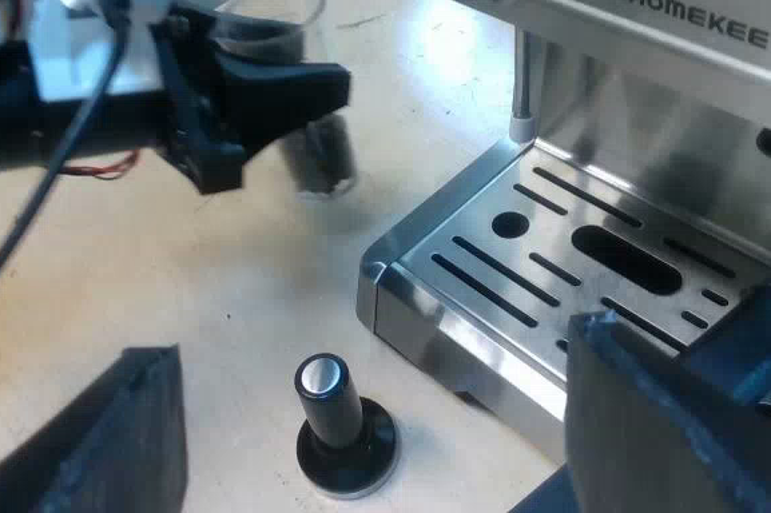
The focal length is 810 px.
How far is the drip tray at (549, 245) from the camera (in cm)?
40.5
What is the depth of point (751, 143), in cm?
34.9
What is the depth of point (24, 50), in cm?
33.4
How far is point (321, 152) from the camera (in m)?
0.441
